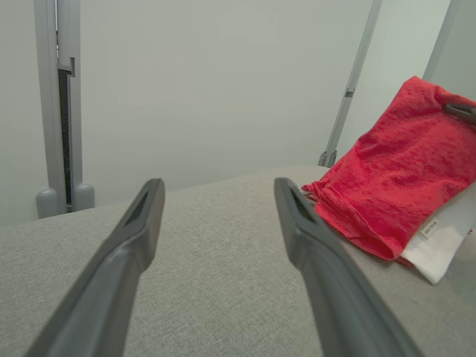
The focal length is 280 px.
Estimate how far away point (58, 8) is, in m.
0.464
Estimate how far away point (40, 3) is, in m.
0.444
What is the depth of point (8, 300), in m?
0.191
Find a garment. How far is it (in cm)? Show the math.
Location: (424, 153)
Endpoints: (342, 234), (472, 101)
Apparent size = √((472 − 342)² + (234 − 101)²) = 186 px
Real size ≈ 20.5 cm
Depth = focal length × real size ÷ apparent size = 280 × 20.5 ÷ 186 = 30.9 cm
